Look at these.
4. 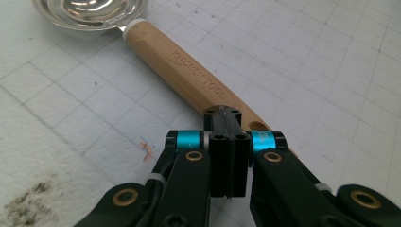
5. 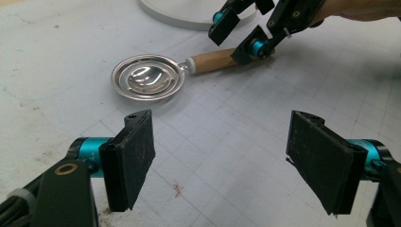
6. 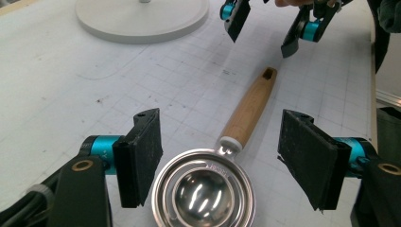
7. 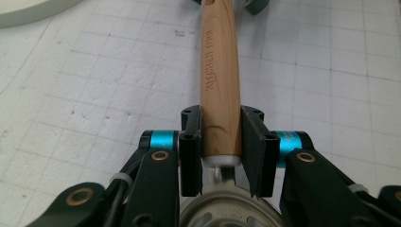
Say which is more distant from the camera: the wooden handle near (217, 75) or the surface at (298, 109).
surface at (298, 109)
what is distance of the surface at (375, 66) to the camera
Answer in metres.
0.141
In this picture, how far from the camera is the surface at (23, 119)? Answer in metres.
0.138
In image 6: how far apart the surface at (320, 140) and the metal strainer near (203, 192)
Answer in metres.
0.097
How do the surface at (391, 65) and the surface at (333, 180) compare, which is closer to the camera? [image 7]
surface at (333, 180)
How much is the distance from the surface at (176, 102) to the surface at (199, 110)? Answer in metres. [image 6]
0.026
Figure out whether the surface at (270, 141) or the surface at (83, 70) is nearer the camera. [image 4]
surface at (270, 141)
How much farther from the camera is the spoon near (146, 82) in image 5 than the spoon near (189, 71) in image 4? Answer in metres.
0.092
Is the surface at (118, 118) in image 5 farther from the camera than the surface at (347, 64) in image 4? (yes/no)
yes
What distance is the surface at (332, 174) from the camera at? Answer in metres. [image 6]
0.069
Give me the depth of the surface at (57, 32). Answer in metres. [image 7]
0.166
